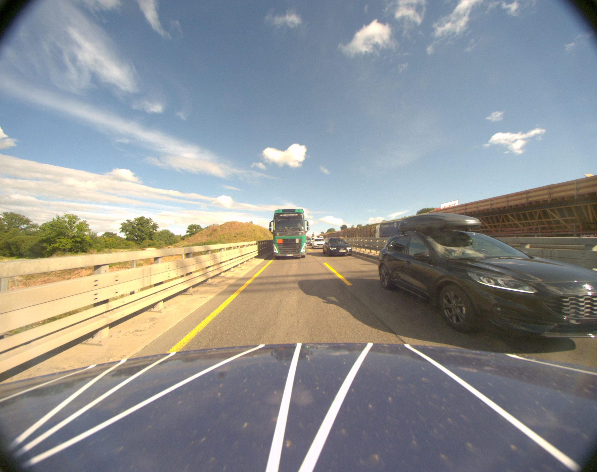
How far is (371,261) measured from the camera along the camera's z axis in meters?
13.7

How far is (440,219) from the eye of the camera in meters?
26.5

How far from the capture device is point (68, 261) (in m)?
45.6

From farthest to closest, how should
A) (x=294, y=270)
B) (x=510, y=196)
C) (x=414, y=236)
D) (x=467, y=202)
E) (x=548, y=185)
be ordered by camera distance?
(x=467, y=202) > (x=510, y=196) > (x=548, y=185) > (x=294, y=270) > (x=414, y=236)

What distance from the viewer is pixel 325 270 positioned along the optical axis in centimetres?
1042

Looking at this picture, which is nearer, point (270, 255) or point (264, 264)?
point (264, 264)

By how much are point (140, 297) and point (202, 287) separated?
135 inches

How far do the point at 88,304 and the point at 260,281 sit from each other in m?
5.84

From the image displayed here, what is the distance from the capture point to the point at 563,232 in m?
19.5

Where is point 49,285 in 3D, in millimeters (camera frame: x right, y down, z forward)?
(-2919, 552, 2442)

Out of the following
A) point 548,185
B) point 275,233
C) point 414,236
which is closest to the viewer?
point 414,236

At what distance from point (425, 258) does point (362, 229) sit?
67285 millimetres

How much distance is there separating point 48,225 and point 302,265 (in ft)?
362

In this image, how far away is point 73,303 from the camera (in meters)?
2.60

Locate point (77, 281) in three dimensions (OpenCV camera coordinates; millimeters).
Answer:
(-2928, 567, 2757)

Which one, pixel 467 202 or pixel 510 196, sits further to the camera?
pixel 467 202

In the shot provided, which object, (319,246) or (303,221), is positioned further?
(319,246)

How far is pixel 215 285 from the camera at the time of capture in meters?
7.53

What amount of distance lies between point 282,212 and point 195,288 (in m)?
10.6

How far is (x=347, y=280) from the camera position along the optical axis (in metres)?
7.99

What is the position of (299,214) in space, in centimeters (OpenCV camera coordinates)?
(0, -183, 1589)

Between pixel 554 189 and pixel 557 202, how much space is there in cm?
128

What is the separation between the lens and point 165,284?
4.50m
